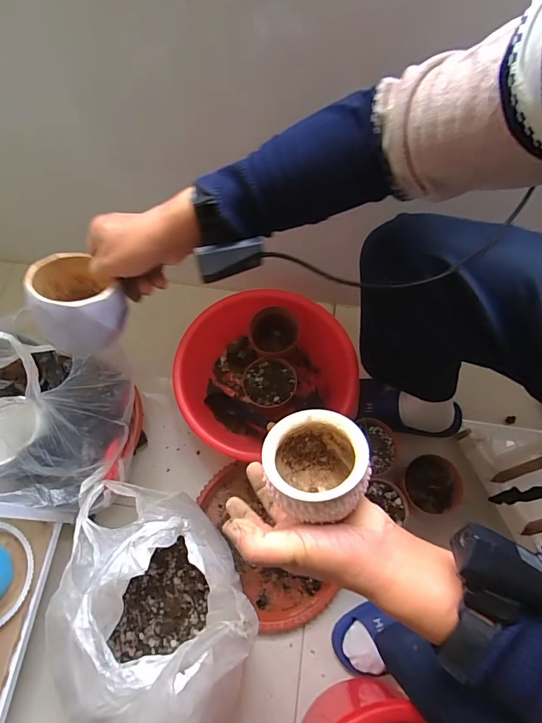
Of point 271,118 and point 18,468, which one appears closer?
point 18,468

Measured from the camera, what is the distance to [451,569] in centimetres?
31.1

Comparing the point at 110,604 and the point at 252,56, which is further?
the point at 252,56

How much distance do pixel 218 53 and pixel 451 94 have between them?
82.8cm

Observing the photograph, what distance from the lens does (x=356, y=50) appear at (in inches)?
41.55

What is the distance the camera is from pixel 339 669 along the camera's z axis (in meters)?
0.717

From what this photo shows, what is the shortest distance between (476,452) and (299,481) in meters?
0.615

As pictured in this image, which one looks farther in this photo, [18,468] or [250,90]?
[250,90]

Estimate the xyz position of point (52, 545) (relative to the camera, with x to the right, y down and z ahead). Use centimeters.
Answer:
(-36.7, 31.0, 67.9)

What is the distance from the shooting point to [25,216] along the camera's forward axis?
1.103 meters

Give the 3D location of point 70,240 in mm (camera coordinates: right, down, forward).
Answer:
(-591, -352, 1216)

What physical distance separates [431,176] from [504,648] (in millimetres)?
364

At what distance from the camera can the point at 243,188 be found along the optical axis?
1.348 feet

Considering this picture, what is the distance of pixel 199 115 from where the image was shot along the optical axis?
3.549 feet

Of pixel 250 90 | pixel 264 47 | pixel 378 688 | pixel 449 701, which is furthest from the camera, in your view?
pixel 250 90

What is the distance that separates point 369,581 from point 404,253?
0.373 metres

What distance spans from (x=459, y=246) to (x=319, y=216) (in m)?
0.178

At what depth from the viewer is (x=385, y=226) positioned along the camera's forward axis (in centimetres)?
55.1

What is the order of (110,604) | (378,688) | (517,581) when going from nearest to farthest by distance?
(517,581)
(110,604)
(378,688)

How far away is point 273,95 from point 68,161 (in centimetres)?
54.9

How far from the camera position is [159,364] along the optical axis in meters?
1.791

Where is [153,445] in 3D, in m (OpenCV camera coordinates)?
(-0.248, 0.177, 0.858)

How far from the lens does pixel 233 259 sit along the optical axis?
1.424 ft
